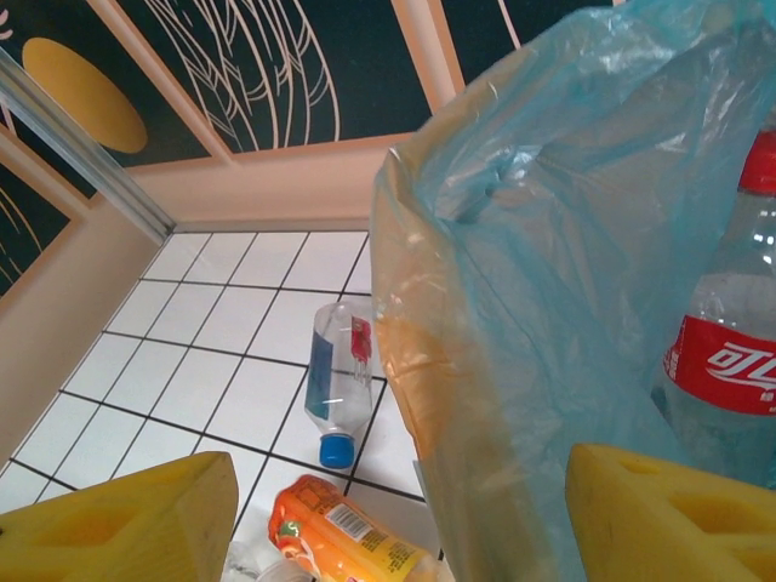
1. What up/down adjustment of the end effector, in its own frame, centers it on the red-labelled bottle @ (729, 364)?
Down 5.7 cm
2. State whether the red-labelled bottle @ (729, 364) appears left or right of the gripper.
Right
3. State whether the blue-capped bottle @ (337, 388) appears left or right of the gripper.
Left
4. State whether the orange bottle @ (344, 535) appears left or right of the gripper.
Left
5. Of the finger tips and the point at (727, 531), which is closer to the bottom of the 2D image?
The point at (727, 531)
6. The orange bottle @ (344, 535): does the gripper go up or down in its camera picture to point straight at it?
Down
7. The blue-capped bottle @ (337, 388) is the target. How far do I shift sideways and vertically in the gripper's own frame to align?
Left 4.9 cm, then down 19.8 cm
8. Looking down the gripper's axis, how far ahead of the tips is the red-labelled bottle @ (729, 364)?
~12.0 cm
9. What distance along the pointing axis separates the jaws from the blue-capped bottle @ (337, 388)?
~28.5 cm
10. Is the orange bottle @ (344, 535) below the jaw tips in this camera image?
Yes
